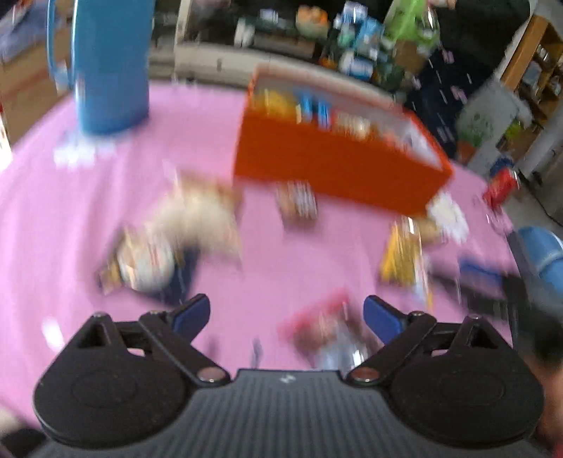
### How far does the camera sit from the surface at (375, 23)? A rough figure will do.
About 116 cm.

### How far does the camera sit from the beige pack at (197, 215)? A rough figure will do.
About 21 cm.

### How far does the camera sit from the blue thermos at (109, 63)? A rough figure will do.
About 23 cm.

### How far does the camera sit from the dark blue pack at (148, 264)? A rough figure will do.
About 19 cm.

### How far does the camera sit from the red can at (500, 180)? A rough figure will do.
About 48 cm.

### How far does the camera sit from the surface at (390, 53)? A rough figure will do.
About 138 cm.

